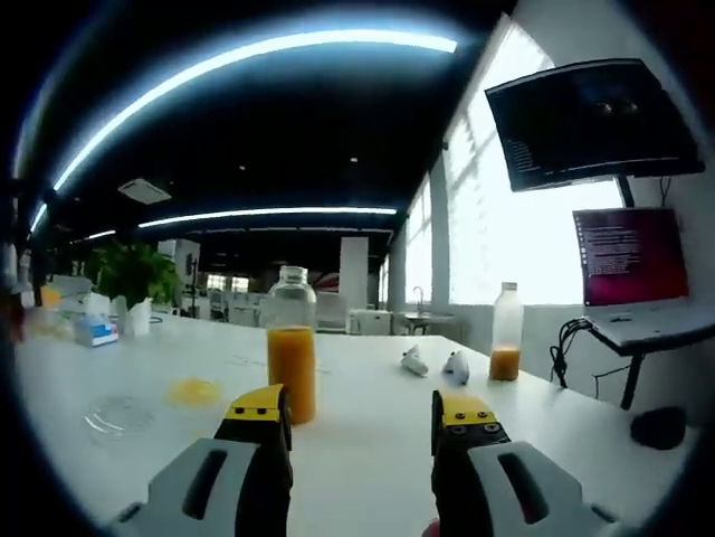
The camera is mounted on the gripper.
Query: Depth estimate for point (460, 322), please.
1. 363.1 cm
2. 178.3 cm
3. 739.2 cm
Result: 2. 178.3 cm
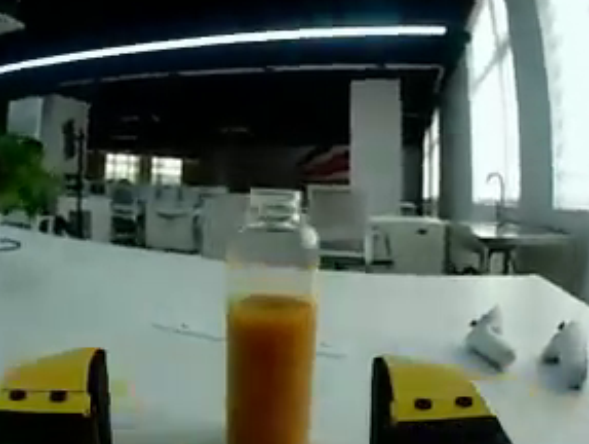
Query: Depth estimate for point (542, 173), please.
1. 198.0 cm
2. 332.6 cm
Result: 1. 198.0 cm
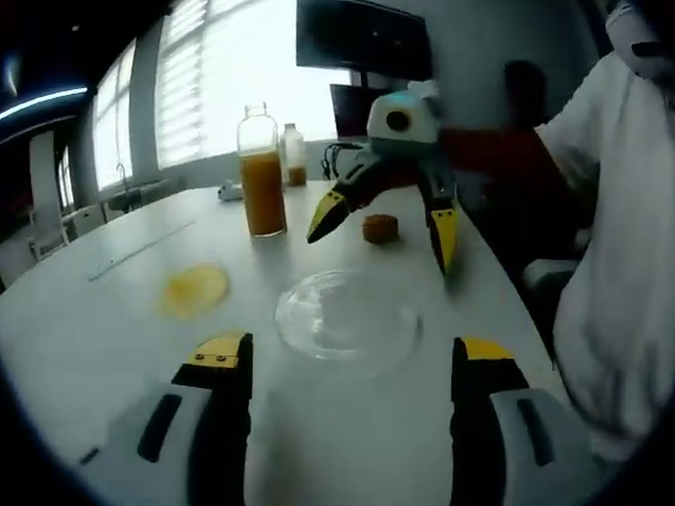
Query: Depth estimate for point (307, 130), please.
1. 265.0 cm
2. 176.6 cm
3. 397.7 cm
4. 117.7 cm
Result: 4. 117.7 cm
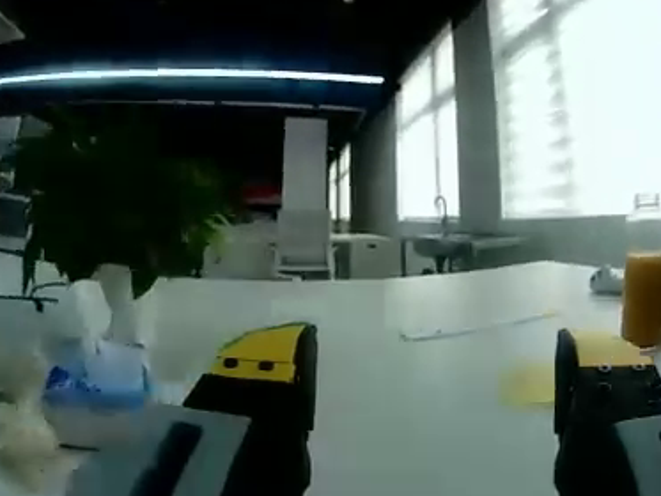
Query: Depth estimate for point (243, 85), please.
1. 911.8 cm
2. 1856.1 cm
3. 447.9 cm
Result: 3. 447.9 cm
